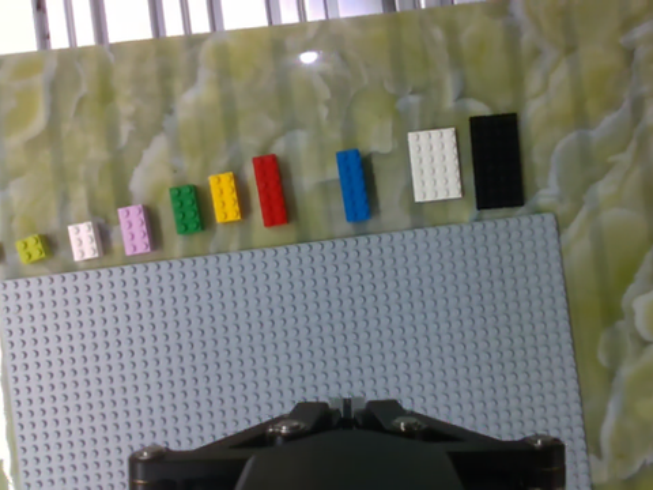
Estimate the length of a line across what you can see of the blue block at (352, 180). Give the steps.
Physical span ≈ 4.8 cm
Opposite edges: (347, 149), (359, 221)
Span in the image = √((359 − 347)² + (221 − 149)²) = 73 px
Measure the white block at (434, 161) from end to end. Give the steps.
Physical span ≈ 4.6 cm
Opposite edges: (431, 131), (438, 199)
Span in the image = √((438 − 431)² + (199 − 131)²) = 68 px
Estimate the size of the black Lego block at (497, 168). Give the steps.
Physical span ≈ 6.2 cm
Opposite edges: (493, 116), (501, 207)
Span in the image = √((501 − 493)² + (207 − 116)²) = 91 px
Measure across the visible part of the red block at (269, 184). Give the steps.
Physical span ≈ 4.7 cm
Opposite edges: (264, 155), (276, 225)
Span in the image = √((276 − 264)² + (225 − 155)²) = 71 px
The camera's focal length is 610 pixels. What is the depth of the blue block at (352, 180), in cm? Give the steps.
Depth = focal length × physical span ÷ span in the image = 610 × 4.8 ÷ 73 = 40.1 cm
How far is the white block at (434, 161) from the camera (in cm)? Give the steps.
Depth = focal length × physical span ÷ span in the image = 610 × 4.6 ÷ 68 = 41.3 cm
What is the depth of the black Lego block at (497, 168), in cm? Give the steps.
Depth = focal length × physical span ÷ span in the image = 610 × 6.2 ÷ 91 = 41.6 cm
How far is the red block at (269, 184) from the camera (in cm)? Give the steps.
Depth = focal length × physical span ÷ span in the image = 610 × 4.7 ÷ 71 = 40.4 cm
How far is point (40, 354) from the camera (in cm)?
41.7
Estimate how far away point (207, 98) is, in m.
0.421
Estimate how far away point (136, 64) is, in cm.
42.1
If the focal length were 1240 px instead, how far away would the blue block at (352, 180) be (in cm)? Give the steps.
Depth = focal length × physical span ÷ span in the image = 1240 × 4.8 ÷ 73 = 81.5 cm
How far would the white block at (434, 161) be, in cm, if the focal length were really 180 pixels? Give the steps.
Depth = focal length × physical span ÷ span in the image = 180 × 4.6 ÷ 68 = 12.2 cm
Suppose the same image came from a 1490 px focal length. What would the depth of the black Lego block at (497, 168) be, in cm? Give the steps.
Depth = focal length × physical span ÷ span in the image = 1490 × 6.2 ÷ 91 = 101.5 cm
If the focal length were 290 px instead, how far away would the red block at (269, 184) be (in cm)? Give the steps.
Depth = focal length × physical span ÷ span in the image = 290 × 4.7 ÷ 71 = 19.2 cm
